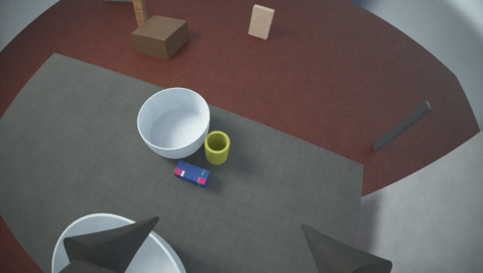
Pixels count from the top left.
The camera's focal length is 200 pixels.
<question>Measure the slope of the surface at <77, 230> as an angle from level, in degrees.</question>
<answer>87</answer>
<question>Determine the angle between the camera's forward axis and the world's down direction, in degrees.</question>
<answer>30</answer>
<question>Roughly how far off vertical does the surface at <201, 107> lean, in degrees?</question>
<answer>5</answer>
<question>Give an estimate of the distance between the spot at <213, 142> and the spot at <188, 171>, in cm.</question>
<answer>7.5</answer>
